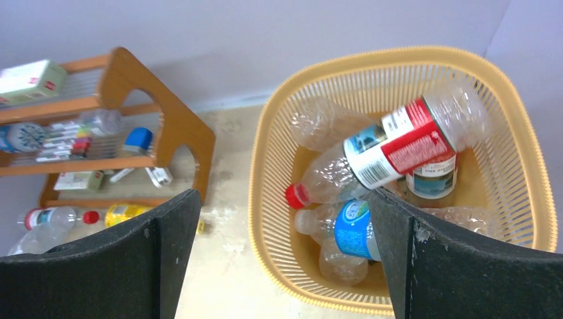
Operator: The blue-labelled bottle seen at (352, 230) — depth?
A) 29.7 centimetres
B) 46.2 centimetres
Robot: A
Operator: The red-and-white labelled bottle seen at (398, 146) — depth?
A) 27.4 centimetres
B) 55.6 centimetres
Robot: A
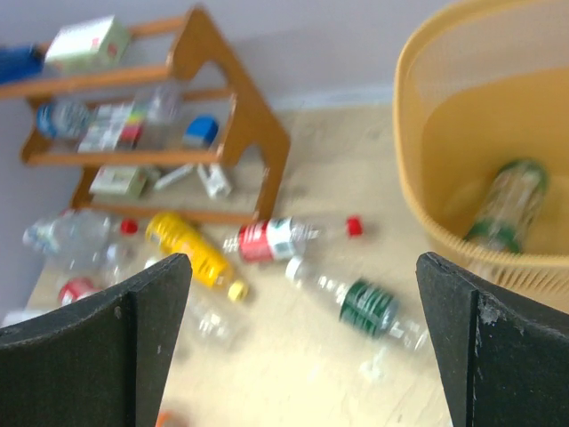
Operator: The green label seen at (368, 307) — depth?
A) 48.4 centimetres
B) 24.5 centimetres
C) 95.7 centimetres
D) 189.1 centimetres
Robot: A
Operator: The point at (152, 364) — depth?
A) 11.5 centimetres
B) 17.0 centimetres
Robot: A
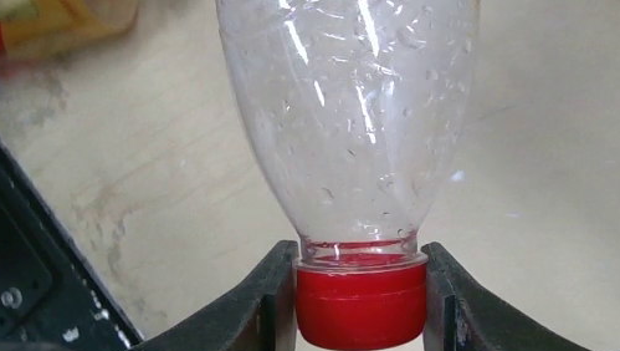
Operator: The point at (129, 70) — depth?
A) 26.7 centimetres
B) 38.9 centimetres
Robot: B
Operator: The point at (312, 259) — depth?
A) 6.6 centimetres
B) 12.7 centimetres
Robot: B
